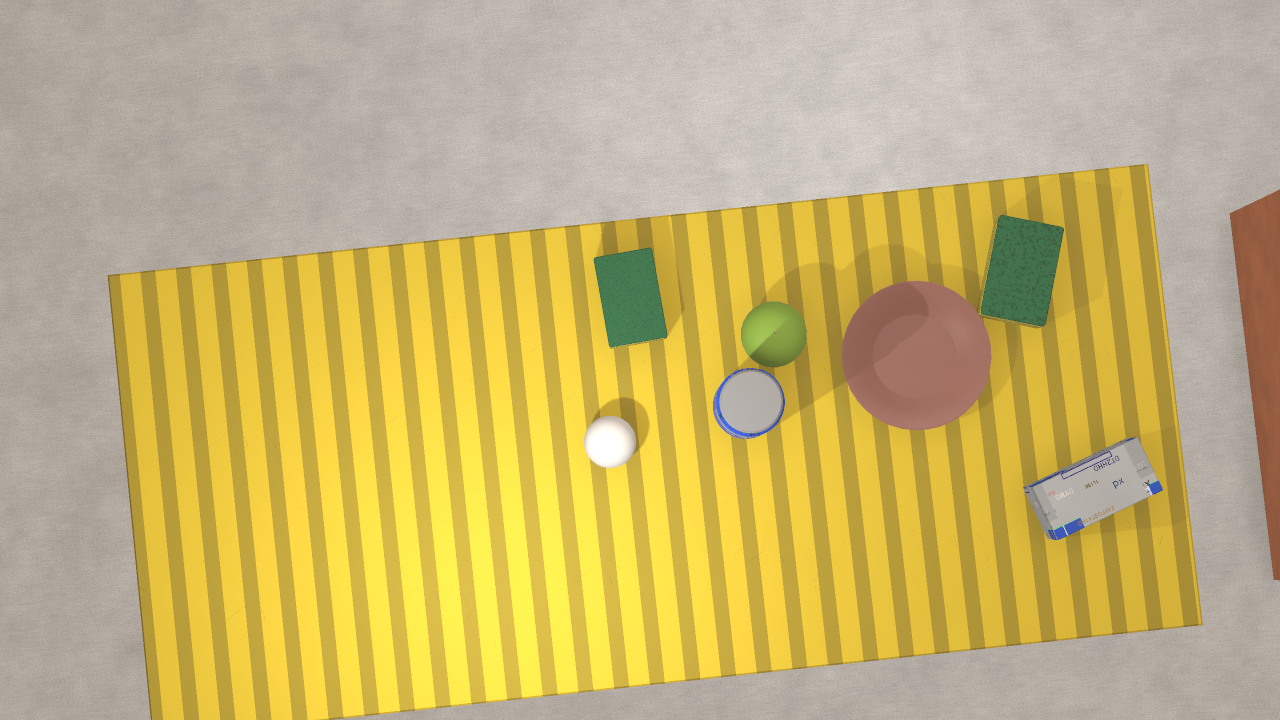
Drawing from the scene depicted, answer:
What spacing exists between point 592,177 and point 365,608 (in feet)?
3.540

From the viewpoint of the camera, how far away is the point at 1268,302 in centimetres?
356.5

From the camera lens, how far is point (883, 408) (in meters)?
2.821

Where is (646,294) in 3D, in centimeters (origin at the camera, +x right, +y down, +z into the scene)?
(0.7, -7.1, 280.5)

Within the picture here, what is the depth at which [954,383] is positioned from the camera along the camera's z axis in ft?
9.289

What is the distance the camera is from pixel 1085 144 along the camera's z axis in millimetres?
3737

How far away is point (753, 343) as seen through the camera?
109.58 inches

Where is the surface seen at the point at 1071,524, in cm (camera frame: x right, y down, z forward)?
(46.0, 17.5, 275.9)

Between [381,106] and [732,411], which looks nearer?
[732,411]

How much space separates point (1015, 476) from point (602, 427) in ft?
1.500

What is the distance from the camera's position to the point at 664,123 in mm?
3737

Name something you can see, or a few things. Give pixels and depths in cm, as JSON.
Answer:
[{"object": "box", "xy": [1093, 488], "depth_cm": 276.1}]

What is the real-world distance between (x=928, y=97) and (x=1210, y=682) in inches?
36.61

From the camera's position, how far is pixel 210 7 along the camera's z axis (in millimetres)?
3744

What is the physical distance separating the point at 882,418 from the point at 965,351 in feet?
0.390

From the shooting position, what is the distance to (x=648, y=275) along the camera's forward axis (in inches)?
110.46

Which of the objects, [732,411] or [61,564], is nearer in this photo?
[732,411]

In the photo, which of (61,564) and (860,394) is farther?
(61,564)
